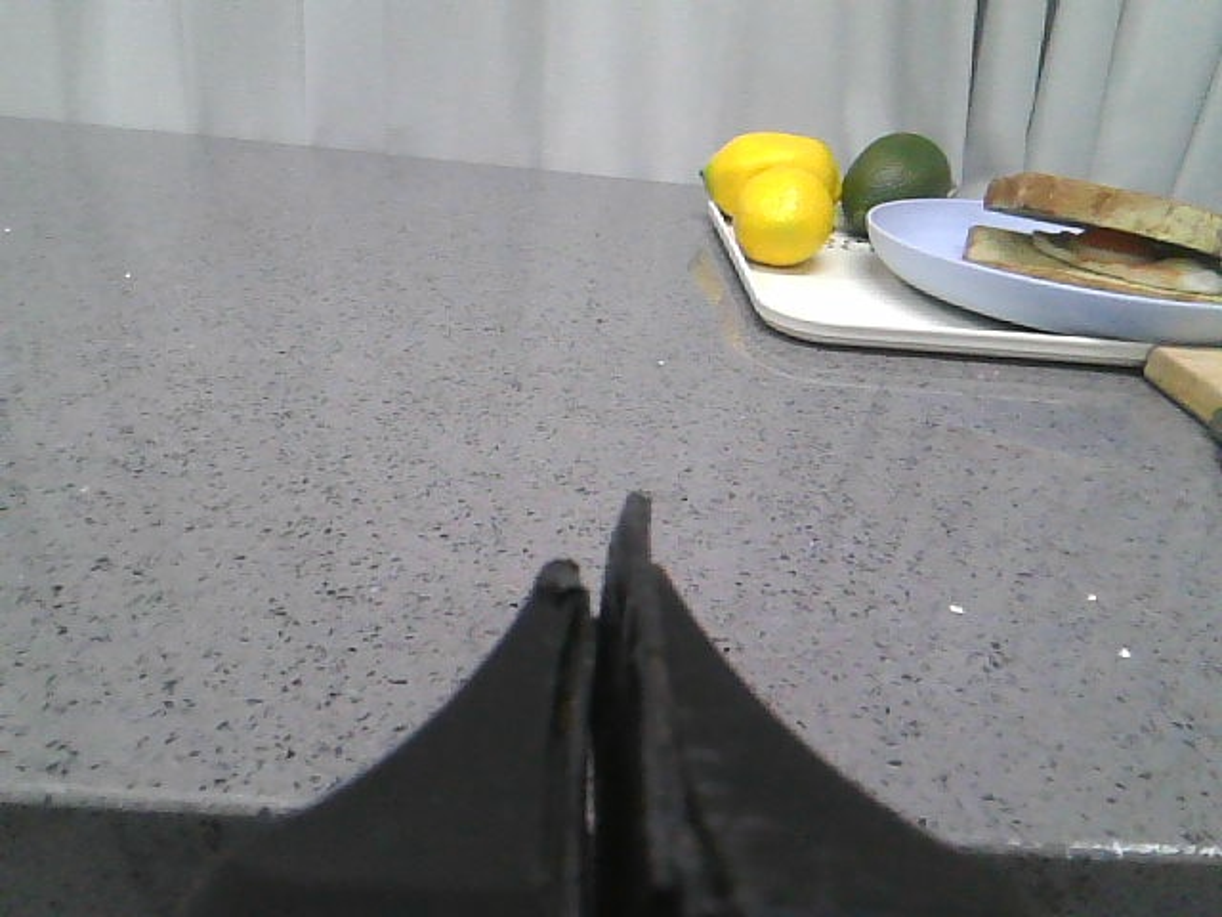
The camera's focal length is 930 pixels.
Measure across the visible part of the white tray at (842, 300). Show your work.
Physical size ≈ 20.0 cm
Opposite edges: (735, 266), (1142, 362)
Size in the image = √((1142 - 735)² + (362 - 266)²) = 418 px
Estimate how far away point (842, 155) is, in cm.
77.4
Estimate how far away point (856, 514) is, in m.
0.304
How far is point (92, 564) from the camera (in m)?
0.246
